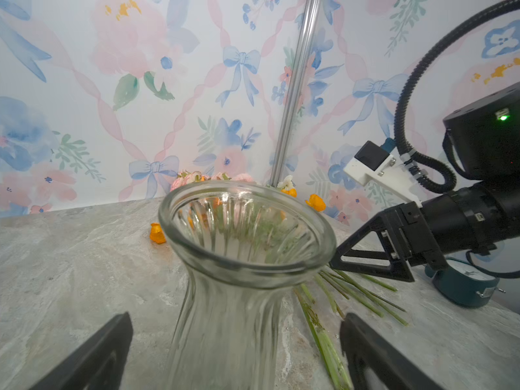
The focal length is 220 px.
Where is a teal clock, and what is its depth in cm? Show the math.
Position in the image: (462, 283)
Opposite edges: (450, 300), (467, 263)
Span in the image = sqrt((467 - 450)^2 + (300 - 263)^2) = 41 px
Actual span ≈ 8.1 cm
Depth = focal length * actual span / span in the image = 220 * 8.1 / 41 = 43.5 cm
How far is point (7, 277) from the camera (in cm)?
32.4
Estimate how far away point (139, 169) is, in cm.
60.3
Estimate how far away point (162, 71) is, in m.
0.55
